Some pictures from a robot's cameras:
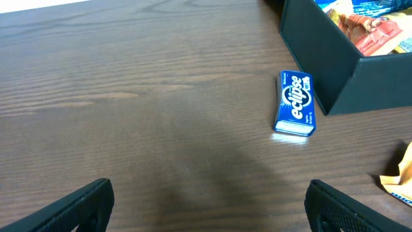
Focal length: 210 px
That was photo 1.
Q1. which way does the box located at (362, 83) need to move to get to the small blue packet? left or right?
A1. left

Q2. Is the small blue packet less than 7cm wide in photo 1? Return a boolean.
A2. true

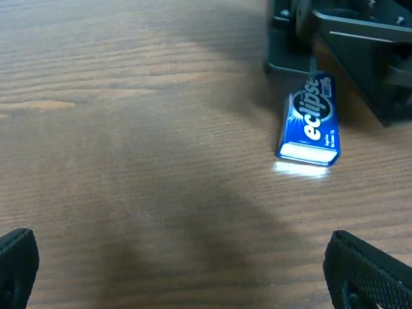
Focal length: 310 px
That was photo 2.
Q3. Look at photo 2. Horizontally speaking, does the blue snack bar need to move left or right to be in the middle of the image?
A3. left

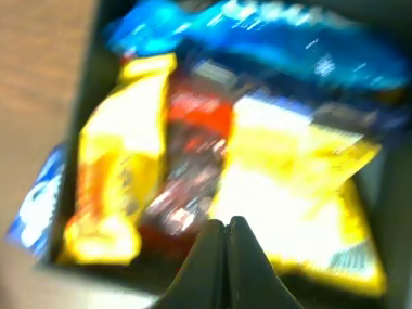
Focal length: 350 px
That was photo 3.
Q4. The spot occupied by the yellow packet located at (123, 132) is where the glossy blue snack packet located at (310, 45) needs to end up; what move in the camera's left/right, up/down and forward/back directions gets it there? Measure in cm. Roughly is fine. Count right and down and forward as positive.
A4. [-11, 5, -1]

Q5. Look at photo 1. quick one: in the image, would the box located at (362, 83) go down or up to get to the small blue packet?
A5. down

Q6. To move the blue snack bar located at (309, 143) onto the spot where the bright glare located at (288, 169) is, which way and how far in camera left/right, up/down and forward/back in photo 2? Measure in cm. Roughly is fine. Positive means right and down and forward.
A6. [-1, 2, 2]

